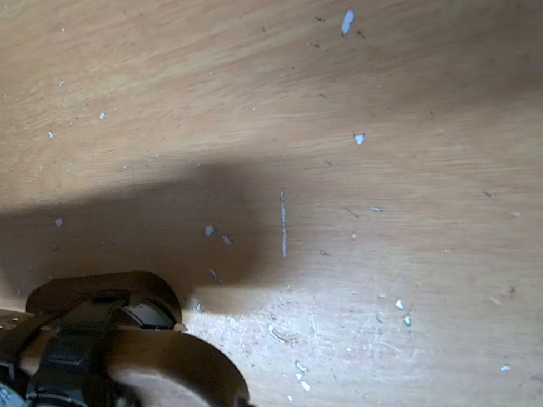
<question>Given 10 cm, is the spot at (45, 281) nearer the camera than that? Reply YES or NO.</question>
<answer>NO</answer>
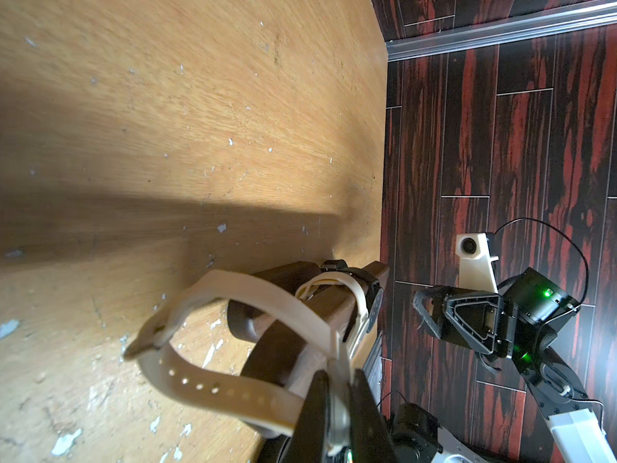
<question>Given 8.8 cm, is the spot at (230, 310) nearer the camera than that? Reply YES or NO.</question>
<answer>NO</answer>
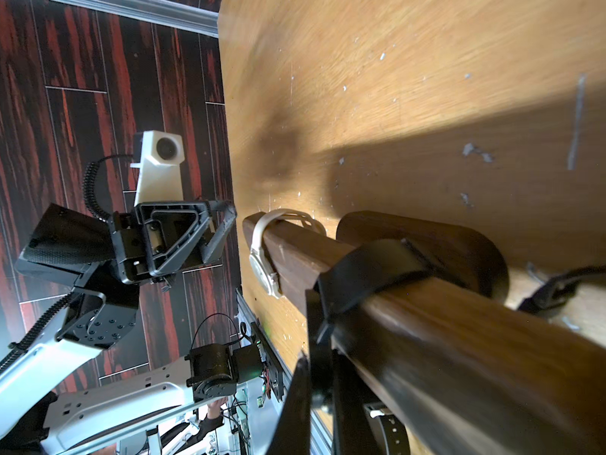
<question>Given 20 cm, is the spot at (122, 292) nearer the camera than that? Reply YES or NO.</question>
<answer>NO</answer>
